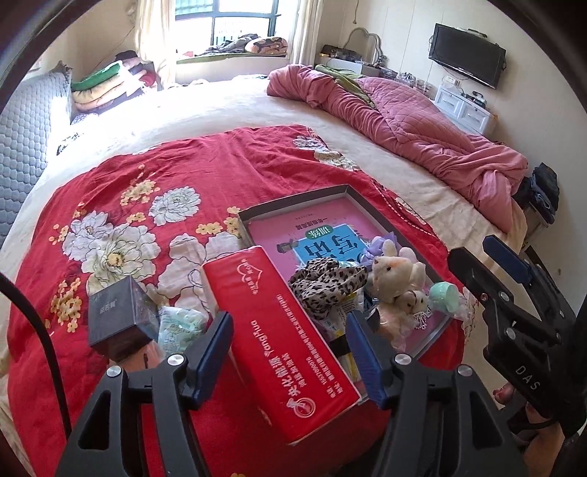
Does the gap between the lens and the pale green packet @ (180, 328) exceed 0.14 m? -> yes
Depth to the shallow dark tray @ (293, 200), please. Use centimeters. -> 37.3 cm
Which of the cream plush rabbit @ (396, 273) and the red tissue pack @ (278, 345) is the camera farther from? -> the cream plush rabbit
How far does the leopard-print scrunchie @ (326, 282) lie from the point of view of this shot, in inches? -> 9.1 in
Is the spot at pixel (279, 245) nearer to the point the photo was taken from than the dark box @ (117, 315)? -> no
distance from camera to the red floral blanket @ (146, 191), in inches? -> 15.6 in
